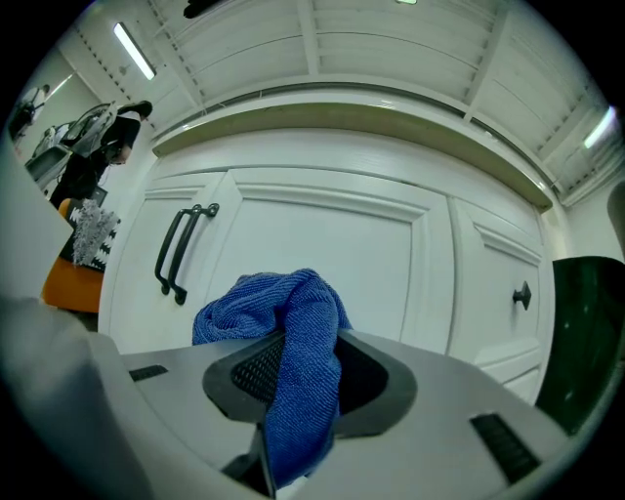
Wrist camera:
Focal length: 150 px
Q: Does the surface at (382, 270) appear deeper in the image than the surface at (263, 161)? Yes or no?
A: no
Q: Does the surface at (208, 172) appear deeper in the image than the surface at (234, 259)? Yes or no?
A: yes
Q: depth of the surface at (408, 262)
A: The depth is 11.8 centimeters.
Q: What distance separates the surface at (179, 264) from the camera?
A: I'd estimate 11.8 centimeters.
Q: How far into the scene is the surface at (345, 295), counting from the camera?
A: It's 11.7 centimeters away.
